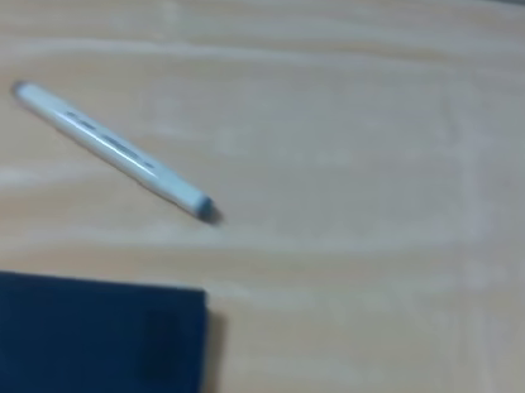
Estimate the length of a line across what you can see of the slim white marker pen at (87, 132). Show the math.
Actual size ≈ 15.9 cm
Endpoints: (15, 85), (213, 214)
Apparent size = √((213 − 15)² + (214 − 85)²) = 236 px
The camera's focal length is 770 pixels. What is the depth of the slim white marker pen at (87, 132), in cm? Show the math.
Distance from the camera = focal length × actual size / apparent size = 770 × 15.9 / 236 = 51.9 cm
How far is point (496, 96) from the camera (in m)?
0.533
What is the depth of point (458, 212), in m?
0.487
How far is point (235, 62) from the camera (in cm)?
53.1
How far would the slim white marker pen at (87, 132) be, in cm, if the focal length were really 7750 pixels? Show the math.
Distance from the camera = focal length × actual size / apparent size = 7750 × 15.9 / 236 = 522.1 cm
